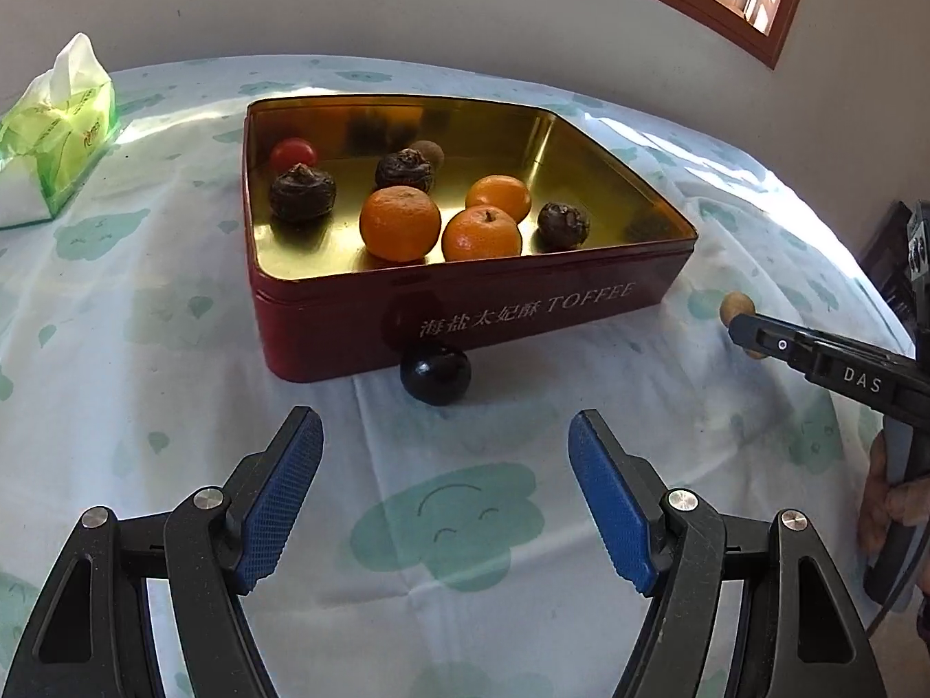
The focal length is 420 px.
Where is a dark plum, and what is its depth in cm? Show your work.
Position in the image: (436, 374)
Edge pixels: (400, 361), (468, 386)
Size in pixels = √((468 − 400)² + (386 − 361)²) = 72 px
Physical size ≈ 2.7 cm
Distance from the camera = focal length × physical size / size in pixels = 420 × 2.7 / 72 = 15.8 cm
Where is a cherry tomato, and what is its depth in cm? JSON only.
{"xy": [293, 154], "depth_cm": 23.3}
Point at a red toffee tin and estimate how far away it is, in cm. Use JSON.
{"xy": [477, 318], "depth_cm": 16.9}
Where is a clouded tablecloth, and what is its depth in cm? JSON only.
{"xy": [99, 318], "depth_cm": 14.8}
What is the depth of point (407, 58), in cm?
61.0
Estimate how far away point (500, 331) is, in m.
0.18
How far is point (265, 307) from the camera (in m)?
0.13
